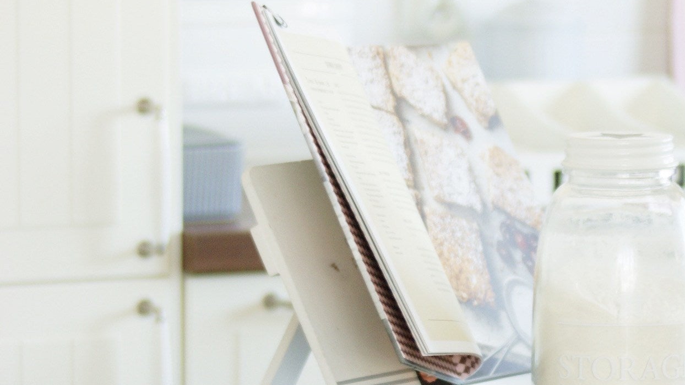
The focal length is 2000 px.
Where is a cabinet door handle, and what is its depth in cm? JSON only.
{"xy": [161, 176], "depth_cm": 237.5}
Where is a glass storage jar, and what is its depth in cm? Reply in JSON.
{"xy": [618, 329], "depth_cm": 122.0}
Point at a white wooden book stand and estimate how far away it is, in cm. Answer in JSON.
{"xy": [354, 339], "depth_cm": 133.2}
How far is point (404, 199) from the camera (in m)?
1.339
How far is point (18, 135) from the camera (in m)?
2.299
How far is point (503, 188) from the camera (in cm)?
144.5
